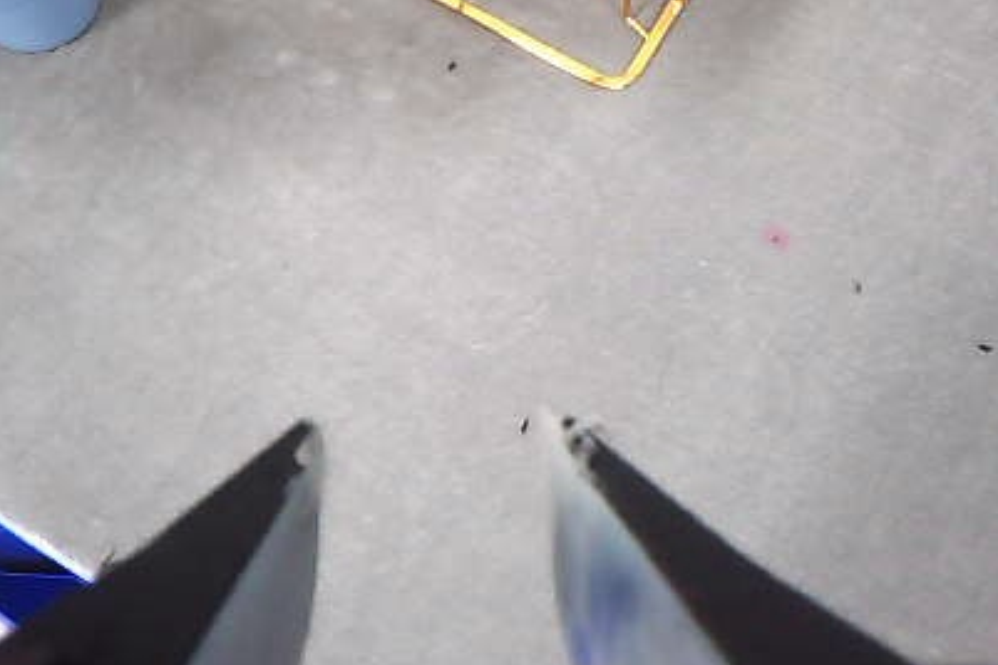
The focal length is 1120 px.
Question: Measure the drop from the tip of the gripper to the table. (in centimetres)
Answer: About 30.3 cm.

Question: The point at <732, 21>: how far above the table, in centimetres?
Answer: About 0.0 cm.

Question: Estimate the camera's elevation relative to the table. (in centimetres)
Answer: About 42.8 cm.

